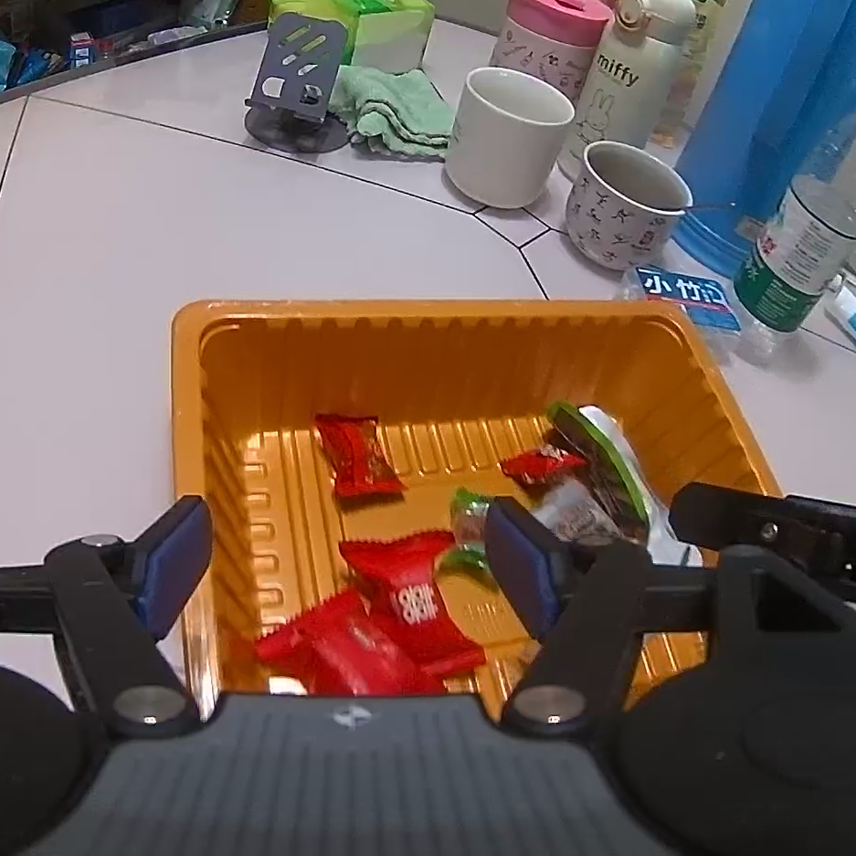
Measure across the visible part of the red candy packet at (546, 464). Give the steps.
True span: about 3.5 cm
Edge pixels: (511, 478), (574, 453)
Span in pixels = sqrt((574 - 511)^2 + (478 - 453)^2) = 68 px
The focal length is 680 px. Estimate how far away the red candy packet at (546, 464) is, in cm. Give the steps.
Distance from the camera = focal length * true span / span in pixels = 680 * 3.5 / 68 = 35.0 cm
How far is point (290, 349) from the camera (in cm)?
31.5
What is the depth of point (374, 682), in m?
0.233
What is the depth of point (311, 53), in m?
0.484
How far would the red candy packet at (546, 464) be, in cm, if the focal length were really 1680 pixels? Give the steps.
Distance from the camera = focal length * true span / span in pixels = 1680 * 3.5 / 68 = 86.5 cm
